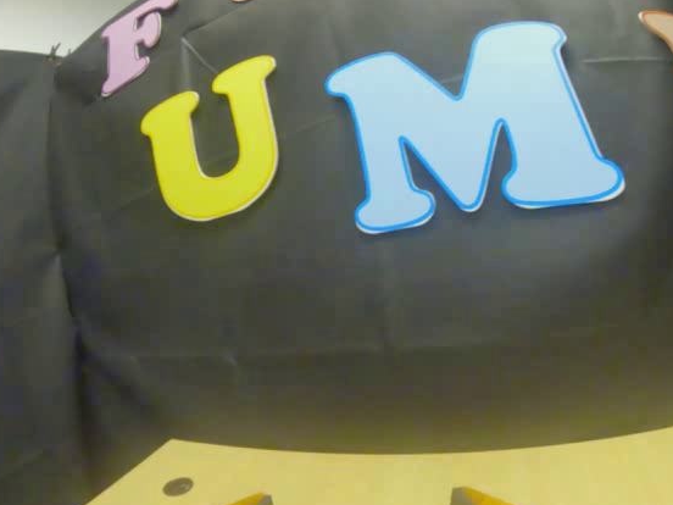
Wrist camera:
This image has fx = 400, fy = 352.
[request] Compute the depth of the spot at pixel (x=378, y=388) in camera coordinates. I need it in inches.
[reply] Around 22.3 inches
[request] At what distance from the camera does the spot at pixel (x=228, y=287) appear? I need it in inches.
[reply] Around 26.5 inches
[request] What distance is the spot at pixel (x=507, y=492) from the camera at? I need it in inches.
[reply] Around 13.9 inches
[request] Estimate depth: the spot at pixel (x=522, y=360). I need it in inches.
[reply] Around 18.5 inches
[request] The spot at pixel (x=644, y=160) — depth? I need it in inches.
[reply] Around 14.4 inches
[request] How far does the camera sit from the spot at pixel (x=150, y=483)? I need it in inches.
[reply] Around 19.3 inches
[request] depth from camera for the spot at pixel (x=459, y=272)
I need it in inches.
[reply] Around 19.9 inches
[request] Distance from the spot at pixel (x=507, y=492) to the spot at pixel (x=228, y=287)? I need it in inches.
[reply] Around 22.4 inches
